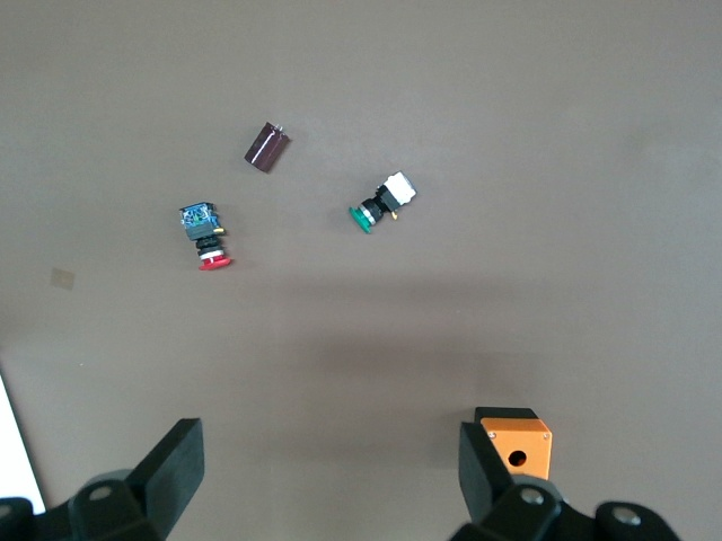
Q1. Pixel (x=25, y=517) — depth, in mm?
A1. 103 millimeters.

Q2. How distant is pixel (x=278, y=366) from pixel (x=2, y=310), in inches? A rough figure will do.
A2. 15 inches.

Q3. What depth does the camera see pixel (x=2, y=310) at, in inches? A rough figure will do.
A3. 22 inches.

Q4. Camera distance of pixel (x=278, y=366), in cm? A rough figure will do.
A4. 57 centimeters.

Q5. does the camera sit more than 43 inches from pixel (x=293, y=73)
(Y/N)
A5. N.

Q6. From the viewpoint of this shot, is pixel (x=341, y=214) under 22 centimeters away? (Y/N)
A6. N.

